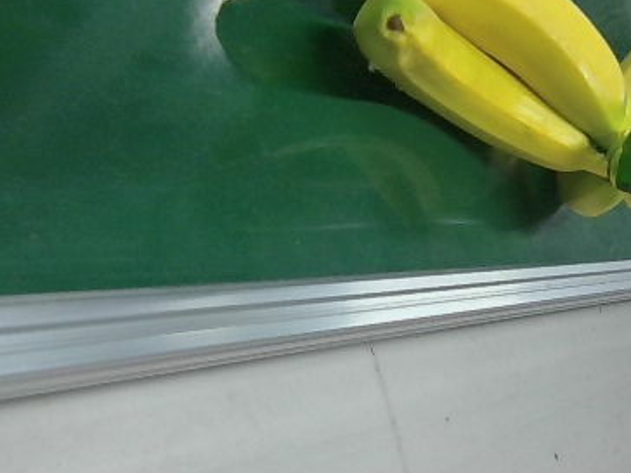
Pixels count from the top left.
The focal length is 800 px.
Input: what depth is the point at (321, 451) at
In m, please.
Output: 0.55 meters
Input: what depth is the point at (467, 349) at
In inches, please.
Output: 27 inches
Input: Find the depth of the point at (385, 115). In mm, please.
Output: 378 millimeters
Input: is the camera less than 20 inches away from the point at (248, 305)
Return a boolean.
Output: true
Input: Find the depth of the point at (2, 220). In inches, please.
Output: 9 inches
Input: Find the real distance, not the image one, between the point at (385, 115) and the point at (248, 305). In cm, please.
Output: 14 centimeters
